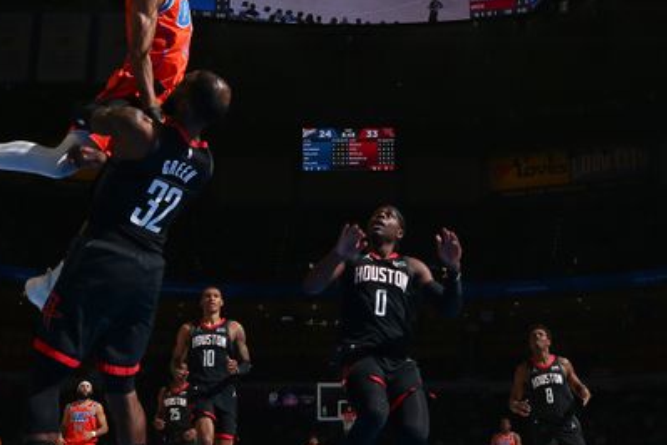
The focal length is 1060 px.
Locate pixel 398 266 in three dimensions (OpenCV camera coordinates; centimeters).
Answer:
(43, 29, 696)

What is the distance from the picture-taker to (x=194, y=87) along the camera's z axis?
508 centimetres

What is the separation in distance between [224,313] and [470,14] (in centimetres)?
1930

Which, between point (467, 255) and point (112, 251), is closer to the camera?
point (112, 251)

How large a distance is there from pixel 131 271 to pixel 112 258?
0.36 feet

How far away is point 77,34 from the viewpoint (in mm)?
21985

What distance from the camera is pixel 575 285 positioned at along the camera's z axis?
98.2 ft

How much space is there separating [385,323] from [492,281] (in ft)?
79.2

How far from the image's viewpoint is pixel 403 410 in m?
6.72

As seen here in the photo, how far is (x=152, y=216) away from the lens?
201 inches

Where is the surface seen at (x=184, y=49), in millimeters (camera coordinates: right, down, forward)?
(-837, -973, 5871)

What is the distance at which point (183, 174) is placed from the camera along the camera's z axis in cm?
511

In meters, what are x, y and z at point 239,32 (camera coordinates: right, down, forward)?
(-2.42, -4.89, 26.89)

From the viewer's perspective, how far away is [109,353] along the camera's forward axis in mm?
5144

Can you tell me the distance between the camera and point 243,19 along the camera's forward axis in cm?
1448

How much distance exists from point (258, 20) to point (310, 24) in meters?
0.73

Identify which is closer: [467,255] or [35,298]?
[35,298]

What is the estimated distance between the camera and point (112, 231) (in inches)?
199

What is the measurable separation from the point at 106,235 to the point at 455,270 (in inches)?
98.0

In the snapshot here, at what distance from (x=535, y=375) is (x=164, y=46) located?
8.11m
